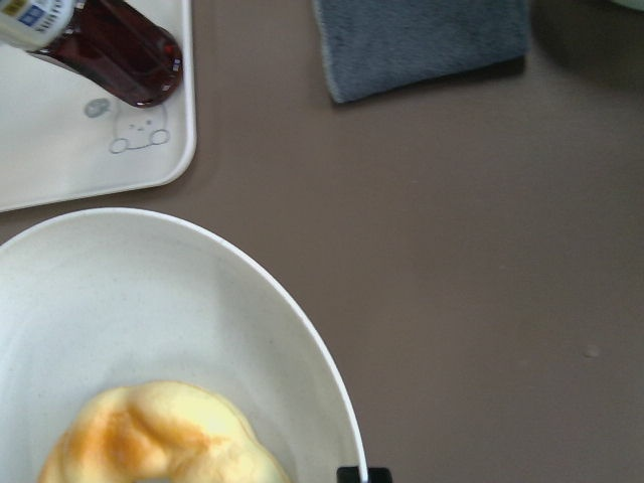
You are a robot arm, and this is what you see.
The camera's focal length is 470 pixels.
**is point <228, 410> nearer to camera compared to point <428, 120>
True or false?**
true

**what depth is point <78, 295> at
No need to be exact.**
0.18 metres

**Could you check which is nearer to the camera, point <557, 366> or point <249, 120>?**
point <557, 366>

